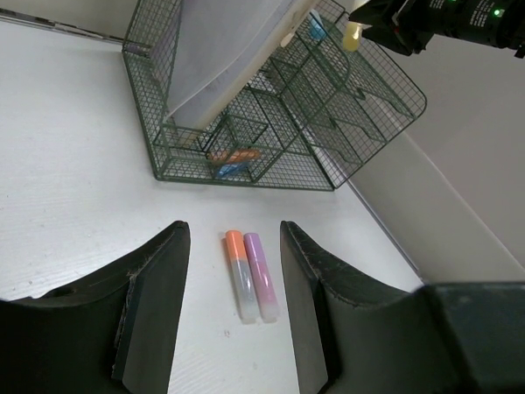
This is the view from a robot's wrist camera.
(1) What's the approach-axis offset to the orange highlighter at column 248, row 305 from the fingertips?
A: 0.037 m B: 0.071 m C: 0.138 m D: 0.267 m
Solution: B
(2) Is the purple marker less than 0.55 m from where the fingers end?
A: No B: Yes
Solution: B
